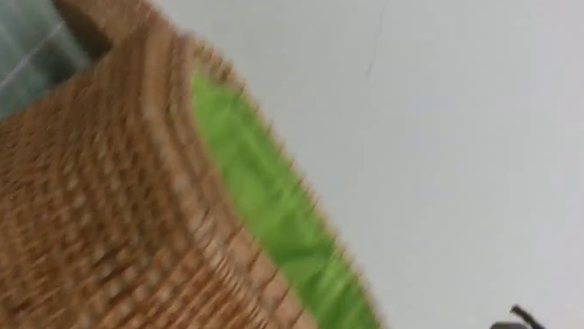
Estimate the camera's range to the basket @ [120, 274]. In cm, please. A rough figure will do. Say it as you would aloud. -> Thirty centimetres.
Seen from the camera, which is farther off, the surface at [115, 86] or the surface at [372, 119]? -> The surface at [372, 119].
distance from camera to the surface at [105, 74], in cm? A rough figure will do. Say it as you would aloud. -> Thirty-eight centimetres.
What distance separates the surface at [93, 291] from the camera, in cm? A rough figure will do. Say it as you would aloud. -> Thirty centimetres.
